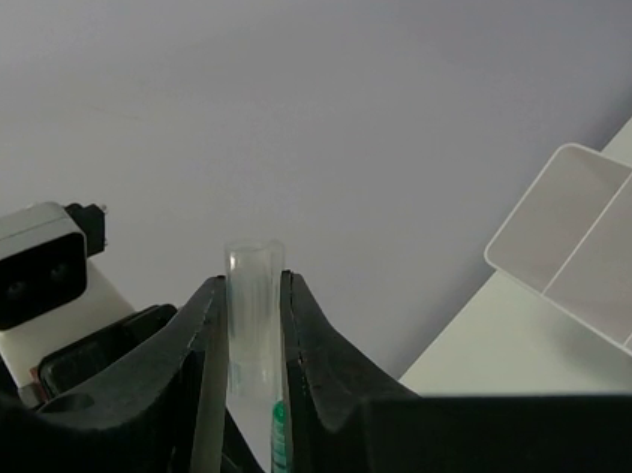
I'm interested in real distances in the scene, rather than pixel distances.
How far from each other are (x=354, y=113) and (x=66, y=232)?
39.7cm

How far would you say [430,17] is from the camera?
0.553m

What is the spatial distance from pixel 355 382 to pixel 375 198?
1.767 feet

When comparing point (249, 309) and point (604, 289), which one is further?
point (604, 289)

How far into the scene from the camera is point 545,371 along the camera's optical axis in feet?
1.619

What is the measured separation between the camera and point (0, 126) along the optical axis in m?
0.539

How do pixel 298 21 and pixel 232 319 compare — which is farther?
pixel 298 21

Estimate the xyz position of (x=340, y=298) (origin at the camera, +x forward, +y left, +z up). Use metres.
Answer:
(0.657, -0.026, -0.068)

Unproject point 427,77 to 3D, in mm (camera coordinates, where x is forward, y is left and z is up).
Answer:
(573, -107, 154)

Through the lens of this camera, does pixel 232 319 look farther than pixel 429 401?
Yes

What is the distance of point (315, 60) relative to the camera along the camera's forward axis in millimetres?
557

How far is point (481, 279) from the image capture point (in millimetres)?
660

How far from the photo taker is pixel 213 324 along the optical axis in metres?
0.110

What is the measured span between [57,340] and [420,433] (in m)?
0.235

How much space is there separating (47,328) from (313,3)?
1.335ft

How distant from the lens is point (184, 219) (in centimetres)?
60.4

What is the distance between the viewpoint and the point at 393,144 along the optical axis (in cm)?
59.5
